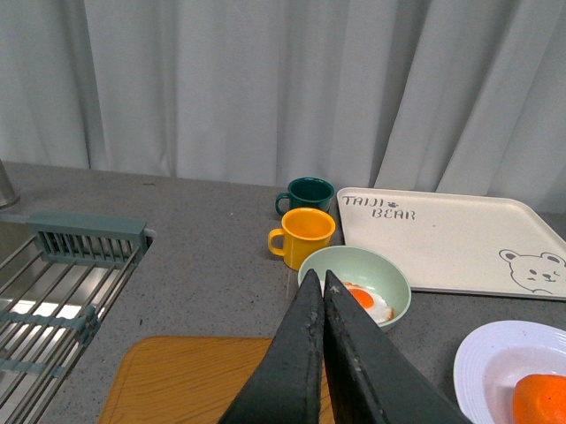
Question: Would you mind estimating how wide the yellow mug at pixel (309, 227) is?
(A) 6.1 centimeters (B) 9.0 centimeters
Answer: B

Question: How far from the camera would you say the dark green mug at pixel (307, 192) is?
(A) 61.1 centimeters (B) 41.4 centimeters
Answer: A

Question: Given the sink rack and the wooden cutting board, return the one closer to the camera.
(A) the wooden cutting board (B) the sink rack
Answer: A

